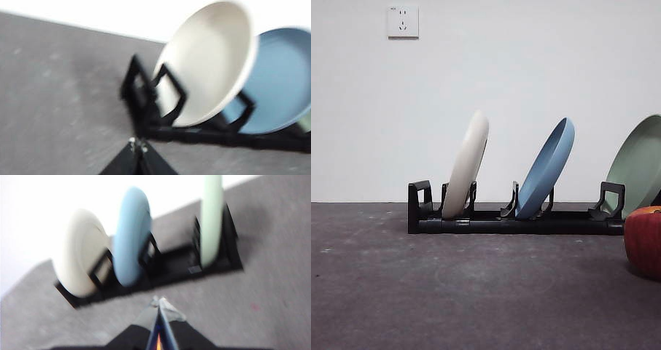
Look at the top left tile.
the rack near (219, 130) distance from fingertips ... 41 cm
